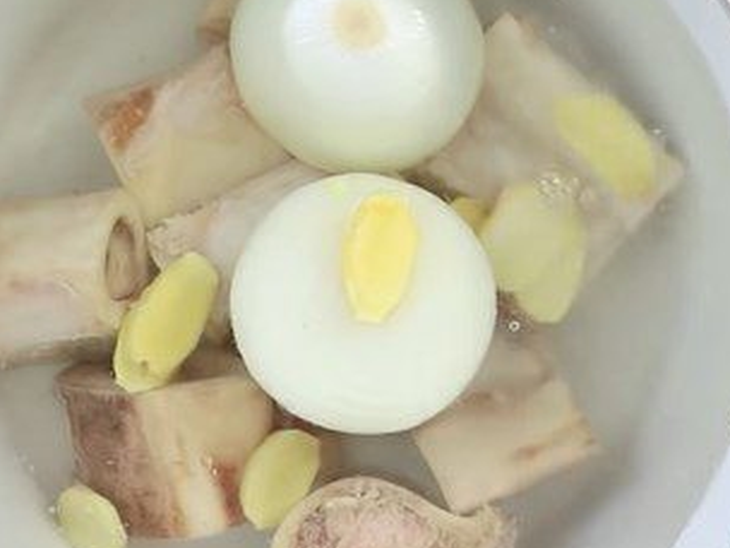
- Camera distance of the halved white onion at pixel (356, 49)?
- roughly 702 mm
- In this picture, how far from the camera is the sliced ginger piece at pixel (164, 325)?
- roughly 723 mm
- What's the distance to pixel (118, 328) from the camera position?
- roughly 726 mm
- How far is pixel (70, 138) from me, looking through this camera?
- roughly 762 mm
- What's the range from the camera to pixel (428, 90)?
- roughly 716 mm
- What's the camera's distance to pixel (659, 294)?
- roughly 745 mm
